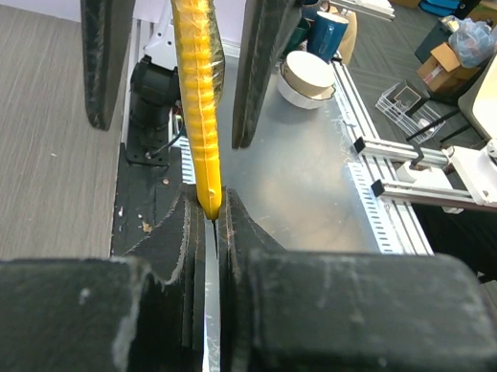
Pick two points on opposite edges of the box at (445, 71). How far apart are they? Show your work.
True span ≈ 36.4 cm
Endpoints: (428, 58), (462, 84)
Span in pixels = √((462 − 428)² + (84 − 58)²) = 43 px
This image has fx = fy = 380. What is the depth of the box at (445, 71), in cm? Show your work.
Depth = focal length × true span / span in pixels = 380 × 36.4 / 43 = 321.7 cm
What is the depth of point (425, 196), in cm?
78.8
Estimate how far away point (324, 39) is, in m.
0.92
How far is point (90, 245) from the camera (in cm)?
50.3
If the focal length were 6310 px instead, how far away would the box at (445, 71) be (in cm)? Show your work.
Depth = focal length × true span / span in pixels = 6310 × 36.4 / 43 = 5341.5 cm
